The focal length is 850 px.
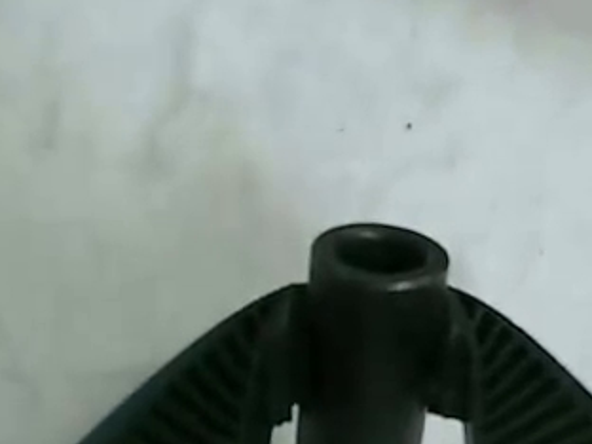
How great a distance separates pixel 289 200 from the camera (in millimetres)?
173

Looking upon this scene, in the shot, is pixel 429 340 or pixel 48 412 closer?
pixel 429 340

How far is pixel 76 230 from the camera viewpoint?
17.2 centimetres

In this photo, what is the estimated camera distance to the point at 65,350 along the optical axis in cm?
16.6

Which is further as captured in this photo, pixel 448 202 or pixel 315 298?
pixel 448 202

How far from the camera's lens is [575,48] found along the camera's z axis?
18.0 centimetres

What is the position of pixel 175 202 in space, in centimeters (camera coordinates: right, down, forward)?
(-2.3, -0.4, 17.3)

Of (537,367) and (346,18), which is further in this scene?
(346,18)

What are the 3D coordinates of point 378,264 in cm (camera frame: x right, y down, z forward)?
(1.3, 0.7, 13.1)

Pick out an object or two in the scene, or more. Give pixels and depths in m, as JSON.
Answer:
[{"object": "sleeve", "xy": [367, 401], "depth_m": 0.122}]

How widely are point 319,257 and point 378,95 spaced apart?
0.213 feet

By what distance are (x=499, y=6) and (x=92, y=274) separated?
3.98 inches

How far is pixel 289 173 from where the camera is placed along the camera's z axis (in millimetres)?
174

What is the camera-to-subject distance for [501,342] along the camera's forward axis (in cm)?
11.8

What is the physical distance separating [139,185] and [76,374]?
38mm

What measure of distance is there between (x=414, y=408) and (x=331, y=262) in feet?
0.082

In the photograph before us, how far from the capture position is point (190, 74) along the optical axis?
180 millimetres

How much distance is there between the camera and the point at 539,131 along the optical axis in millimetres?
175
